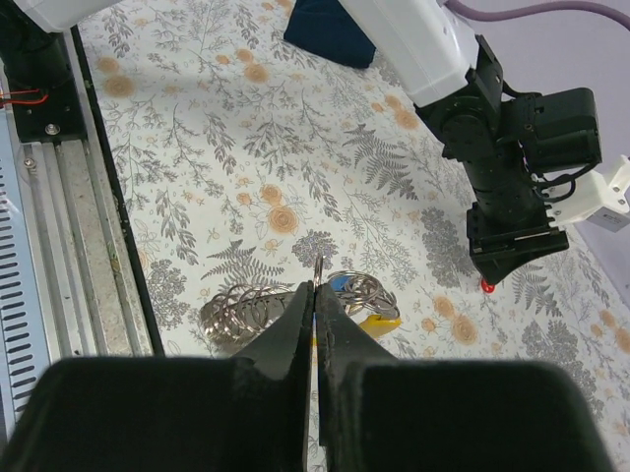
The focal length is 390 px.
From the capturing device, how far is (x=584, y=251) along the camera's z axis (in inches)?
26.35

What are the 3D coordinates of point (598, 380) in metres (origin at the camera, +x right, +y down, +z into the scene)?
(0.411, 0.206, 0.560)

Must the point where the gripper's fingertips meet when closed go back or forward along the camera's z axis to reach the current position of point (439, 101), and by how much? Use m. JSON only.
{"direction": "forward", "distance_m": 0.175}

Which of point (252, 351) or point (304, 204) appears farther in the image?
point (304, 204)

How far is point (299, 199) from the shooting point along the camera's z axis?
0.534m

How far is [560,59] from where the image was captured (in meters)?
0.665

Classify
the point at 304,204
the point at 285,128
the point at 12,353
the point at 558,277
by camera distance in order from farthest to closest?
the point at 558,277
the point at 285,128
the point at 304,204
the point at 12,353

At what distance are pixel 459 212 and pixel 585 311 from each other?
0.256 m

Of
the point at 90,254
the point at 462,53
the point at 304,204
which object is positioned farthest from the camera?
the point at 304,204

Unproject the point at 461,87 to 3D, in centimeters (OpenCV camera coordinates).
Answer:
(11.6, -12.5, 31.1)

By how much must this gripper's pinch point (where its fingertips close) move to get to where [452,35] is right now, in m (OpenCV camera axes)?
(0.103, -0.174, 0.141)

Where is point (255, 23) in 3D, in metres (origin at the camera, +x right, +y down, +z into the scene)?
(-0.108, -0.374, 0.657)

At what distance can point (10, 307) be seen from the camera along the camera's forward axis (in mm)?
379

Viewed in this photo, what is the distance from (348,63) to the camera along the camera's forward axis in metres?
0.678

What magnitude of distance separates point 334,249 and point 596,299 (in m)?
0.459

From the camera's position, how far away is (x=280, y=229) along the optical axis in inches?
19.88

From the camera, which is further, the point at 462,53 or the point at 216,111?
the point at 216,111

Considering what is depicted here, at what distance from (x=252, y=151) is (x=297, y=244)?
15.1cm

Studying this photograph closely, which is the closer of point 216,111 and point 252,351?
point 252,351

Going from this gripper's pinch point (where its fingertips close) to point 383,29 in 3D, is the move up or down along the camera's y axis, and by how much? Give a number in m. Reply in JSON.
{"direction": "up", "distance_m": 0.178}

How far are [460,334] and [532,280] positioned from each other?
178 mm

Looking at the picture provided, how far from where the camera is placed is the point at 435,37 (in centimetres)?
28.5

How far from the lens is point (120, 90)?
521 mm

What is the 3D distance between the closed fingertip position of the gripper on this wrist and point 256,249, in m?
0.343

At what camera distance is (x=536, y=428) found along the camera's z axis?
0.100ft

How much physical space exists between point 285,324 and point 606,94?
0.750m

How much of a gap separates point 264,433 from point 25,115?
1.841 ft
